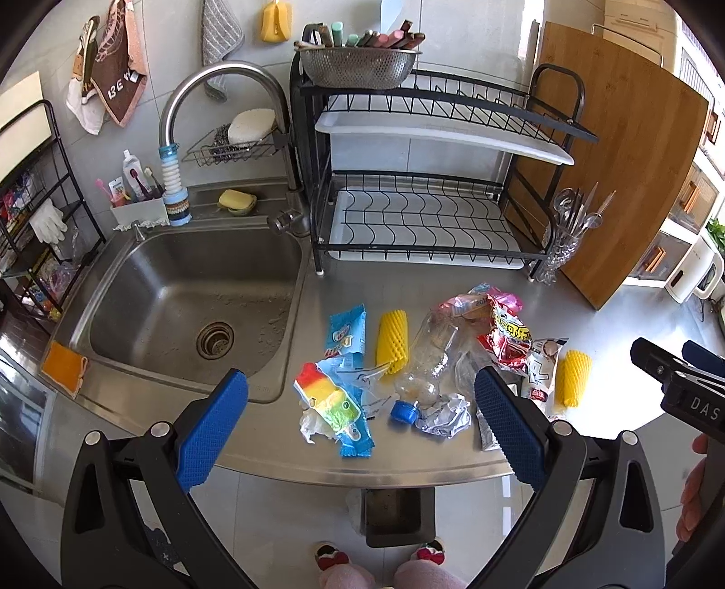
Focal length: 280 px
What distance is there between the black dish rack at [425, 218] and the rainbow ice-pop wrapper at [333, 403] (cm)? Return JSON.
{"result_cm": 38.3}
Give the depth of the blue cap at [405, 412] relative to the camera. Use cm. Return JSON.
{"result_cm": 29.3}
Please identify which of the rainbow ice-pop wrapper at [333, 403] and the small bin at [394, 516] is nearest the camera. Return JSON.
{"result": "rainbow ice-pop wrapper"}
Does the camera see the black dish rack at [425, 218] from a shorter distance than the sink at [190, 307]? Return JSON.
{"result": true}
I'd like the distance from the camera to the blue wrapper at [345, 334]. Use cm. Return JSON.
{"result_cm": 37.5}
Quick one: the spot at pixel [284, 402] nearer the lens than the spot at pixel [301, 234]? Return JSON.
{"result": true}
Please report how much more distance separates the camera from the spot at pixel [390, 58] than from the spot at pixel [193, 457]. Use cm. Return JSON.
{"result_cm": 11.3}
